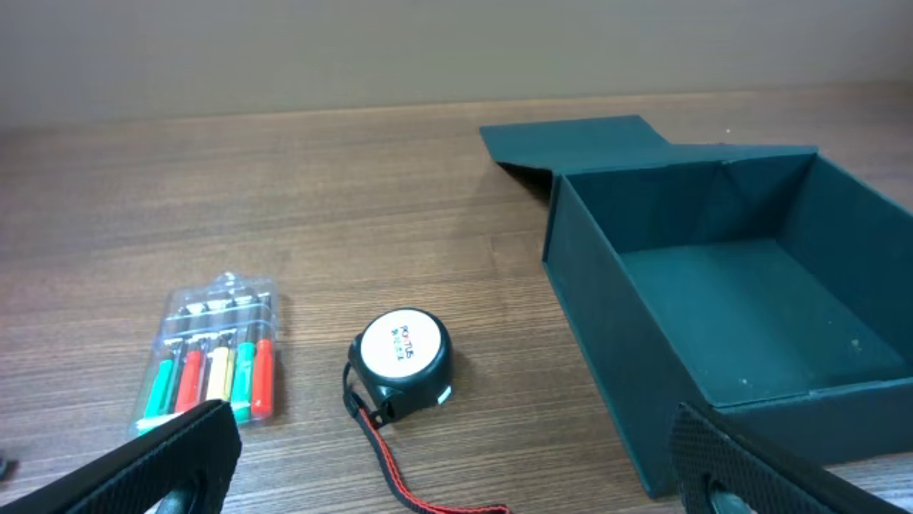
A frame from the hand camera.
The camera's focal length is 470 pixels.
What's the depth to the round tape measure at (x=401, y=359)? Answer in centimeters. 24.7 centimeters.
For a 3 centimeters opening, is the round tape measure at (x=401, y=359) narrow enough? No.
